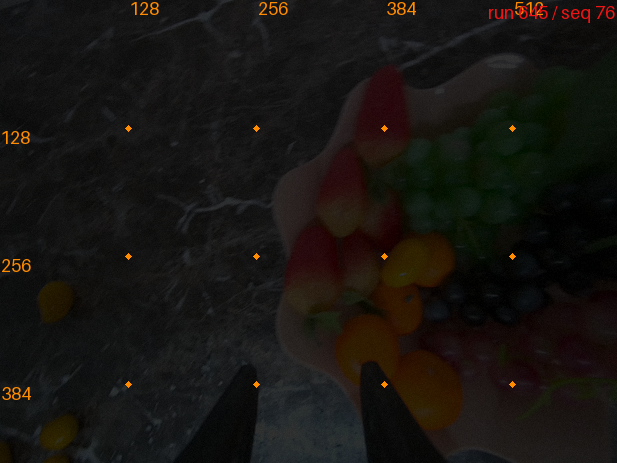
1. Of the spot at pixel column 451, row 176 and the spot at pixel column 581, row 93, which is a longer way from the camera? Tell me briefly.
Looks like the spot at pixel column 451, row 176.
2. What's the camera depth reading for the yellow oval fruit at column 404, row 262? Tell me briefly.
Roughly 182 millimetres.
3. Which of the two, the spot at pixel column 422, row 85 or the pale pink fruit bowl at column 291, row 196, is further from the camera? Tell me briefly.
The spot at pixel column 422, row 85, I'd say.
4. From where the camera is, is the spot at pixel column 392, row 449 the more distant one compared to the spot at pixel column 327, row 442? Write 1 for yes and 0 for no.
0
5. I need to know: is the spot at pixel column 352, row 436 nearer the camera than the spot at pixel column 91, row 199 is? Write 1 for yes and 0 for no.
1
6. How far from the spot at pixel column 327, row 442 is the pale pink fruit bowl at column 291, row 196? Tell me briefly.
roughly 200 millimetres
